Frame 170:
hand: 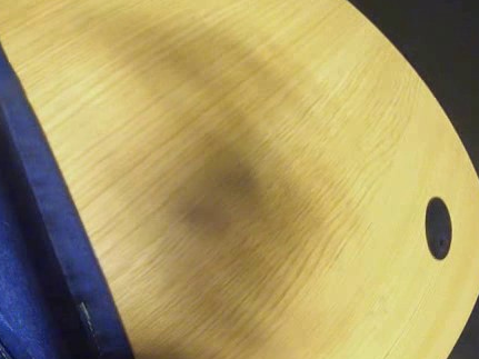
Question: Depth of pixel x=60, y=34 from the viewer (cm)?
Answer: ~16.0 cm

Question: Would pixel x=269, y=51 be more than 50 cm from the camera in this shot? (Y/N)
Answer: N

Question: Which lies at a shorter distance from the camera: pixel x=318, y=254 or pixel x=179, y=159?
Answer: Pixel x=179, y=159

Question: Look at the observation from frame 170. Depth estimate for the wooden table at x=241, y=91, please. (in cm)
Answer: ~19.5 cm

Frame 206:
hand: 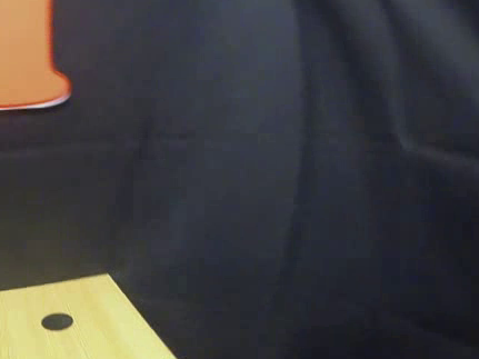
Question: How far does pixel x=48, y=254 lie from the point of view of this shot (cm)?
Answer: ~53.5 cm

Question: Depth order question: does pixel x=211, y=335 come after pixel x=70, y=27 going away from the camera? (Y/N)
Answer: Y

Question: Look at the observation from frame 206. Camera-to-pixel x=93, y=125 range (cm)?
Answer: ~53.0 cm

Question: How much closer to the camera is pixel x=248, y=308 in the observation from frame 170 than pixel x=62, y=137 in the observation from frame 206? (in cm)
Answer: 32.3 cm

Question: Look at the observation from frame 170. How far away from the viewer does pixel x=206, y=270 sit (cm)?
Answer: ~16.9 cm

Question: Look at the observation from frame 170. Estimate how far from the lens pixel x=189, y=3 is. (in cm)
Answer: ~19.7 cm

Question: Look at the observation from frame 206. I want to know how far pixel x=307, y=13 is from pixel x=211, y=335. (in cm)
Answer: ~68.1 cm

